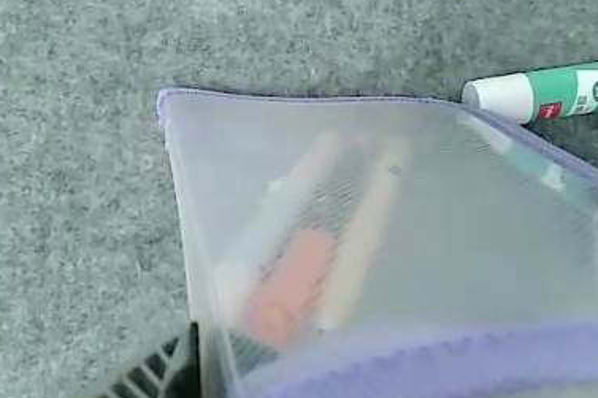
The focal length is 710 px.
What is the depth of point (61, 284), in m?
0.277
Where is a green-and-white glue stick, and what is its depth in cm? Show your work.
Pixel: (587, 88)
Edge pixels: (563, 67), (571, 114)
Apparent span = √((571 - 563)² + (114 - 67)²) = 48 px
Physical span ≈ 1.8 cm
Distance from the camera = focal length × physical span / apparent span = 710 × 1.8 / 48 = 26.6 cm
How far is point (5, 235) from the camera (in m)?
0.279
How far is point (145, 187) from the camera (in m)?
0.283
